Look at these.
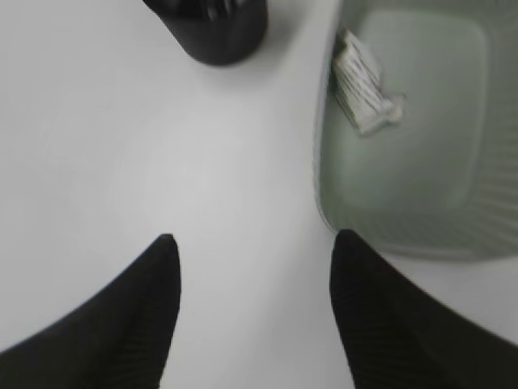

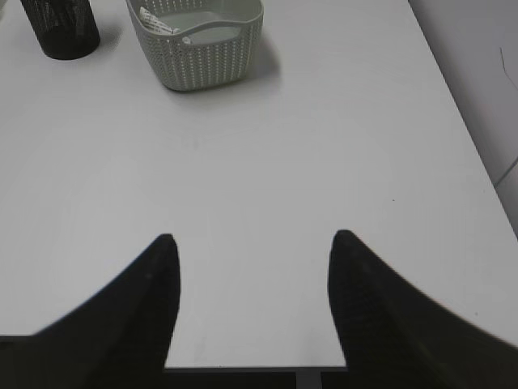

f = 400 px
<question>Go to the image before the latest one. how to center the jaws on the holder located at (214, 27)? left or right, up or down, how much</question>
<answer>2.3 centimeters left; 5.6 centimeters up</answer>
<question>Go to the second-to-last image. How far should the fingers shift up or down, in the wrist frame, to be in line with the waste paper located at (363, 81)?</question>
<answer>2.0 centimeters up</answer>
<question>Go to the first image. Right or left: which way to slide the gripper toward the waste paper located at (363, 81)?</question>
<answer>Right</answer>
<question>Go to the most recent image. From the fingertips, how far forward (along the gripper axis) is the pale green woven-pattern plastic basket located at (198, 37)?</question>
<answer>38.8 centimeters</answer>
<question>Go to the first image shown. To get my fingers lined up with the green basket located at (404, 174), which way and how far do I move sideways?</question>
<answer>12.1 centimeters right</answer>
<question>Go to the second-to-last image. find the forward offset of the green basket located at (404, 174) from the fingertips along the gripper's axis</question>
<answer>18.7 centimeters</answer>
